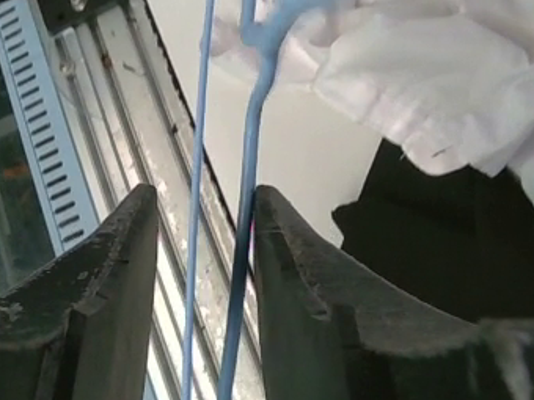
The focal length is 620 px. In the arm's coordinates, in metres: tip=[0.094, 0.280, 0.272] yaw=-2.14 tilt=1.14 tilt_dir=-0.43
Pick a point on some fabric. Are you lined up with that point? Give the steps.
Fabric: pixel (522, 30)
Where the gripper would land if lowered straight down: (326, 239)
Gap right in the picture: about 0.115 m
Gap up in the picture: about 0.102 m
Picture right, in the arm's axes = (cos(yaw), sin(yaw)) = (cos(-2.14), sin(-2.14)) = (-0.539, -0.842)
Picture up, in the arm's axes = (-sin(yaw), cos(yaw)) = (0.842, -0.539)
Move = gap right * picture right + gap up * picture up = 0.115 * (-0.539, -0.842) + 0.102 * (0.842, -0.539) = (0.024, -0.152) m
Target = tip + move = (0.094, 0.280) + (0.024, -0.152) = (0.118, 0.128) m
Distance to move = sqrt(0.024^2 + (-0.152)^2) = 0.154 m
Lined up (within 0.02 m)? 0.154 >= 0.02, so no
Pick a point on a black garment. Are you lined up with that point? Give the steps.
Black garment: pixel (454, 239)
Where the gripper would land if lowered straight down: (326, 239)
Gap right in the picture: about 0.076 m
Gap up in the picture: about -0.002 m
Picture right, in the arm's axes = (cos(yaw), sin(yaw)) = (cos(-2.14), sin(-2.14)) = (-0.539, -0.842)
Picture up, in the arm's axes = (-sin(yaw), cos(yaw)) = (0.842, -0.539)
Move = gap right * picture right + gap up * picture up = 0.076 * (-0.539, -0.842) + (-0.002) * (0.842, -0.539) = (-0.043, -0.063) m
Target = tip + move = (0.094, 0.280) + (-0.043, -0.063) = (0.051, 0.217) m
Distance to move = sqrt((-0.043)^2 + (-0.063)^2) = 0.076 m
Lined up (within 0.02 m)? 0.076 >= 0.02, so no
